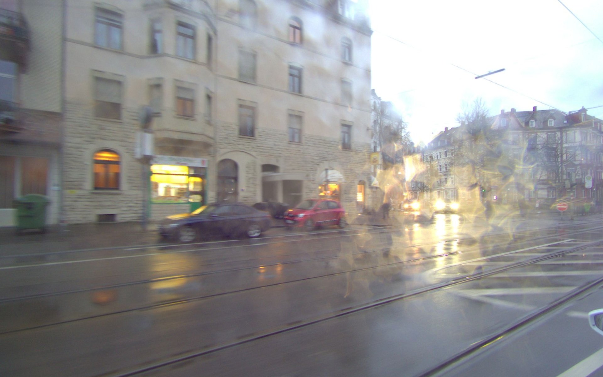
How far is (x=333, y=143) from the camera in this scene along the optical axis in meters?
24.4

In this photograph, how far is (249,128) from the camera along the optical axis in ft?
66.0

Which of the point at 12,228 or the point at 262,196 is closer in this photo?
the point at 12,228

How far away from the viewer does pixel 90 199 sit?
1523cm

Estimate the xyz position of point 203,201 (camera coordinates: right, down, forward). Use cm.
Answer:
(-594, 63, 1838)

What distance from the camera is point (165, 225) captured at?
11350 mm

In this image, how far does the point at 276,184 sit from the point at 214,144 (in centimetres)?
932

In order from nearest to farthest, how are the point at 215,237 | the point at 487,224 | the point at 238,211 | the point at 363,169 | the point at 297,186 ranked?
the point at 215,237, the point at 238,211, the point at 297,186, the point at 363,169, the point at 487,224

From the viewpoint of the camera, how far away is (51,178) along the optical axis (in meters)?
14.4

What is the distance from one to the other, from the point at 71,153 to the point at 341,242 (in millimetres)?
13632

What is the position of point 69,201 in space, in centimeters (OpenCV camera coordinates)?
(-1116, 51, 1472)

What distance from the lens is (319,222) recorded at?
1594 cm

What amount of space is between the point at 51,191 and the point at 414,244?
52.9 ft

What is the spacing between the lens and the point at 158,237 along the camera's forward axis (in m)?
11.8

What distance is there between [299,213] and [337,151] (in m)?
10.7

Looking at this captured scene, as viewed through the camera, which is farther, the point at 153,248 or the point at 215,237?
the point at 153,248

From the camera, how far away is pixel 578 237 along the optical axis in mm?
21959

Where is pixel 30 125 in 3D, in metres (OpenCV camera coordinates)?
(-12.39, -2.86, 14.00)

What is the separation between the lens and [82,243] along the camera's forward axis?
10.3 meters

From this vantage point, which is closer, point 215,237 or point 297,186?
point 215,237

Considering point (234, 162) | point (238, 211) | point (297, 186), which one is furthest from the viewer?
point (297, 186)

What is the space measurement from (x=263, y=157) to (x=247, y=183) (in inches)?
80.4

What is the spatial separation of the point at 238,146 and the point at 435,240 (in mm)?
13438
